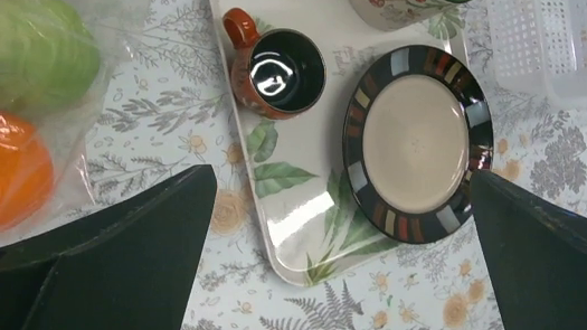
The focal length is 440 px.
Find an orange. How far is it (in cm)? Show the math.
Position in the image: (24, 163)
Edges: (24, 121), (24, 219)
Apparent size = 219 - 121 = 98 px
Real size: about 6.2 cm
Distance = focal length * real size / apparent size = 440 * 6.2 / 98 = 27.8 cm
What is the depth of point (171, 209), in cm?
11.5
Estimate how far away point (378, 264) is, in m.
0.49
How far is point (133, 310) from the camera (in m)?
0.10
